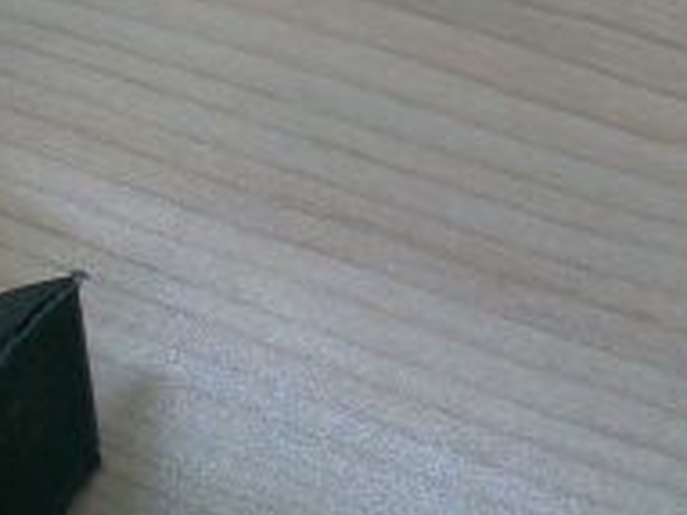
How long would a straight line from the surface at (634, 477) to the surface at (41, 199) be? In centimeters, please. approx. 8.9 centimeters
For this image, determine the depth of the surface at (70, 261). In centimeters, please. approx. 11.2 centimeters
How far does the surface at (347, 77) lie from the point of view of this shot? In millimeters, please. approx. 122 millimeters
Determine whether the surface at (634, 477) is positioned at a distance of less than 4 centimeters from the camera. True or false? false
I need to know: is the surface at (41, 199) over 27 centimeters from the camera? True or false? false
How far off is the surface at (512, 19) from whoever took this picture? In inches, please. approx. 4.9 inches
